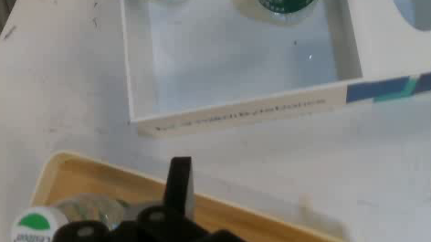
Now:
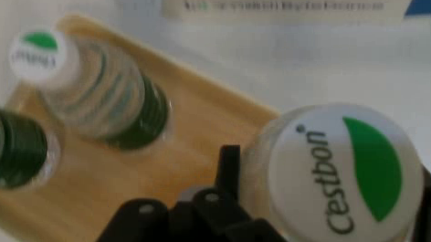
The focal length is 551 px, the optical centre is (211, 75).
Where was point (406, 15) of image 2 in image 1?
[347, 101]
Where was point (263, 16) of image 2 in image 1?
[226, 123]
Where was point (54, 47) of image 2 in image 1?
[47, 227]
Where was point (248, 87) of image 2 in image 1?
[226, 187]
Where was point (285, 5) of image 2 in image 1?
[242, 114]
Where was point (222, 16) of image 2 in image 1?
[191, 129]
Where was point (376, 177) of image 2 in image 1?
out of view
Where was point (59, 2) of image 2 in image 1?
[46, 139]
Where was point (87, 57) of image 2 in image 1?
[76, 220]
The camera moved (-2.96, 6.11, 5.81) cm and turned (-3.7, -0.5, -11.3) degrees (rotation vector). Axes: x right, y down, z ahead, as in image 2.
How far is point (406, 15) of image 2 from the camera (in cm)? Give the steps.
Match in image 1: (347, 101)
Lens distortion: small
With the camera's turn undone = (347, 101) rotated by (3.7, 0.5, 11.3) degrees = (347, 92)
Disparity in y = 92 - 15 = 77 px
Pixels from centre = 92 - 75 = 17 px
Depth = (focal length * move down - pixels from centre * move ahead) / disparity = (551 * 6.11 - 17 * 5.81) / 77 = (3366.61 - 98.77) / 77 = 3267.84 / 77 = 42.4 cm
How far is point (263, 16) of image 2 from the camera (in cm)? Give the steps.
Match in image 1: (226, 123)
Lens distortion: small
With the camera's turn undone = (226, 123) rotated by (3.7, 0.5, 11.3) degrees = (225, 90)
Disparity in y = 90 - 16 = 74 px
Pixels from centre = 90 - 75 = 15 px
Depth = (focal length * move down - pixels from centre * move ahead) / disparity = (551 * 6.11 - 15 * 5.81) / 74 = (3366.61 - 87.15) / 74 = 3279.46 / 74 = 44.3 cm
